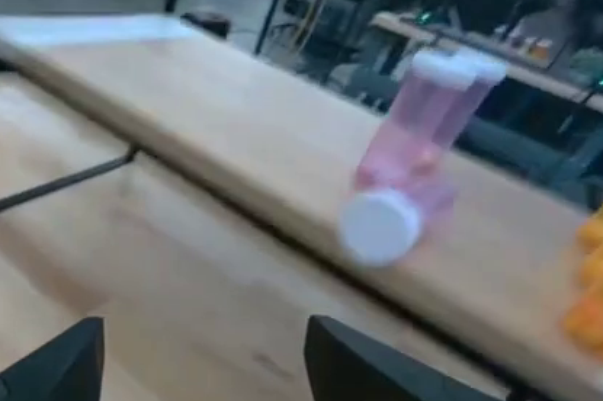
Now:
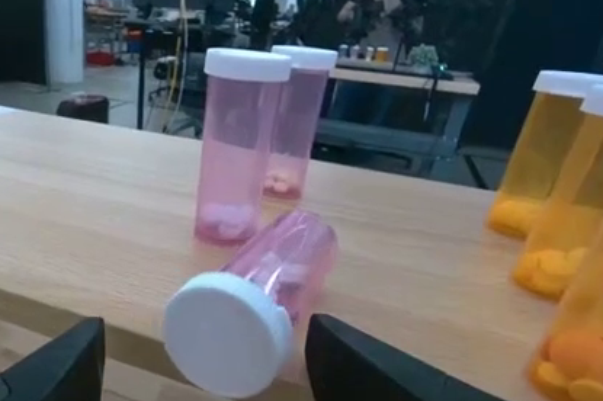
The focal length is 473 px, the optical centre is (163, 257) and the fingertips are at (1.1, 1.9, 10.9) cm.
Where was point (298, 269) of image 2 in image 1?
[428, 212]
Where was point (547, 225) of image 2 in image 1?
out of view
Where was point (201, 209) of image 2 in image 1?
[366, 161]
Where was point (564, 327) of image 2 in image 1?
[592, 302]
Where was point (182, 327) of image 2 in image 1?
[358, 215]
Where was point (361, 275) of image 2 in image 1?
[461, 233]
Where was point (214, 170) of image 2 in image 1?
[384, 139]
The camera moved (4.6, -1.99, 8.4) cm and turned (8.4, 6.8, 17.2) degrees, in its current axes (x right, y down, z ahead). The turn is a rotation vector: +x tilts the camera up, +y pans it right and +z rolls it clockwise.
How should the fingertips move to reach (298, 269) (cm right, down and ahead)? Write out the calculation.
Same point in image 1: (428, 212)
Lens distortion: small
With the camera's turn undone = (428, 212) rotated by (-8.4, -6.8, -17.2) degrees = (343, 218)
Parallax in y = 218 - 269 = -51 px
Pixels from centre = 218 - 257 = -39 px
Depth = (focal length · move down - pixels from centre · move ahead) / parallax = (473 · (-1.99) - (-39) · 8.4) / (-51) = (-941.27 - (-327.6)) / (-51) = -613.67 / (-51) = 12.0 cm
Right of the camera = (x - centre x) · depth / focal length = (298 - 163) · 12.0 / 473 = 3.4 cm
Down from the camera = (y - centre y) · depth / focal length = (269 - 257) · 12.0 / 473 = 0.3 cm
From the fingertips = (right, down, depth) - fingertips = (3.4, 0.3, 12.0) - (1.1, 1.9, 10.9) = (2.3, -1.6, 1.1) cm
Is that point where the fingertips would close? no
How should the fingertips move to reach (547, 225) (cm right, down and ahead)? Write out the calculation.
Same point in image 1: out of view, so can't triangulate
Depth ≈ 14.8 cm
Right of the camera ≈ 12.2 cm
Down from the camera ≈ -1.0 cm
From the fingertips = (right, down, depth) - fingertips = (12.2, -1.0, 14.8) - (1.1, 1.9, 10.9) = (11.1, -2.9, 3.9) cm
Is that point where the fingertips would close? no
